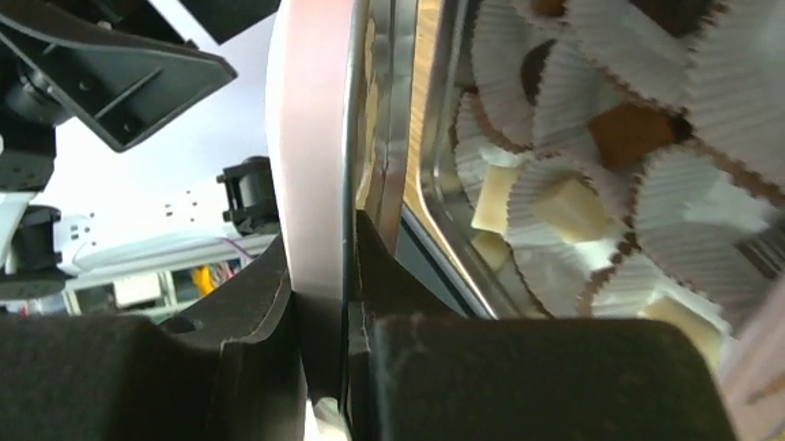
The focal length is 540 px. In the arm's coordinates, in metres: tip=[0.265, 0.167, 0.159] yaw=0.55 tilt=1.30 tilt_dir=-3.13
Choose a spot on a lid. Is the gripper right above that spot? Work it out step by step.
Lid: at (344, 29)
Spot straight below the gripper: (702, 159)
Error right in the image ≈ 0.050 m (measured in the arm's xy plane; from this camera angle, the point appears left of the landing spot)
Error up in the image ≈ 0.059 m
Image right, in the arm's axes = (cos(yaw), sin(yaw)) = (cos(0.55), sin(0.55)) = (0.853, 0.523)
Image up, in the arm's axes = (-sin(yaw), cos(yaw)) = (-0.523, 0.853)
Move = error right × image right + error up × image up = 0.050 × (0.853, 0.523) + 0.059 × (-0.523, 0.853) = (0.012, 0.076) m
New position = tip + move = (0.265, 0.167) + (0.012, 0.076) = (0.277, 0.243) m
Length of the move = √(0.012² + 0.076²) = 0.077 m
Lined up (within 0.02 m)? 0.077 ≥ 0.02, so no
